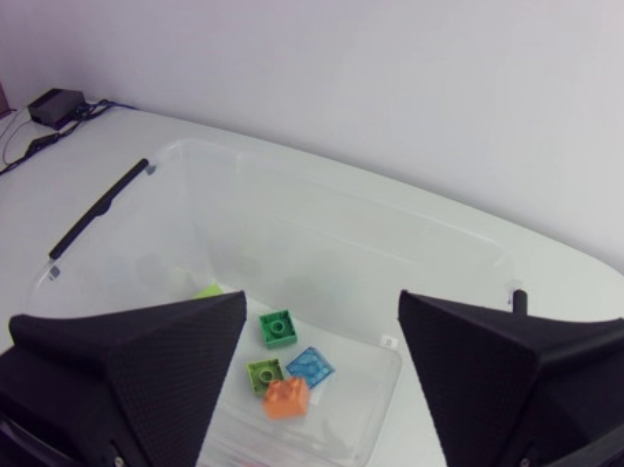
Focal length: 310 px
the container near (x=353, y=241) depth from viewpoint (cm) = 22.8
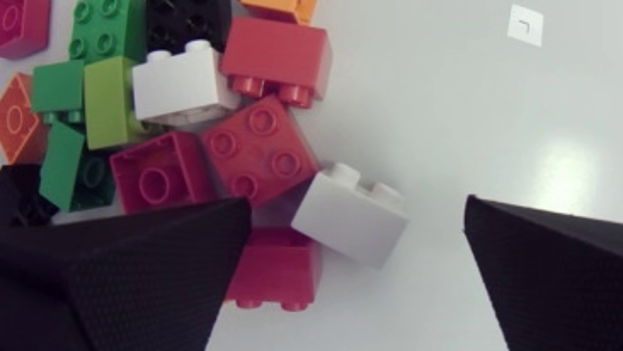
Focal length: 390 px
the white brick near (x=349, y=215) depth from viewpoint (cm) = 11.7
